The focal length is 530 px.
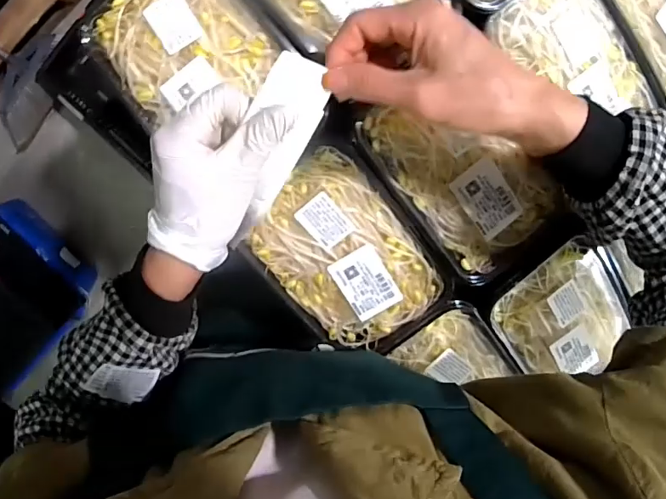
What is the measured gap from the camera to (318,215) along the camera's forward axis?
1.339 ft

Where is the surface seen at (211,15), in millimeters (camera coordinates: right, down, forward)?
(-85, -168, 346)

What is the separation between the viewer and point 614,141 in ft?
0.929

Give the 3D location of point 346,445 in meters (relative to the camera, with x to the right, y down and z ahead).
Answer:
(0.010, 0.095, 0.244)

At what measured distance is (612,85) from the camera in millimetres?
386

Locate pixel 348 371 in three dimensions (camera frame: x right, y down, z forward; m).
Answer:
(0.012, 0.081, 0.342)

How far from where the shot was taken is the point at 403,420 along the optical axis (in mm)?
285

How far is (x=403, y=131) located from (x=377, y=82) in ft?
0.398

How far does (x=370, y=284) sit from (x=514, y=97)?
8.39 inches

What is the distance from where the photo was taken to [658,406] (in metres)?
0.236

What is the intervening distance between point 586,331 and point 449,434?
0.840ft

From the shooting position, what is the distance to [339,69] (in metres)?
0.285

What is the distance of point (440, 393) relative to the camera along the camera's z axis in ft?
1.047

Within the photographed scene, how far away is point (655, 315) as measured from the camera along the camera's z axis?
0.994ft

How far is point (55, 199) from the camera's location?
1387mm

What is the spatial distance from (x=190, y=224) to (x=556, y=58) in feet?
1.016
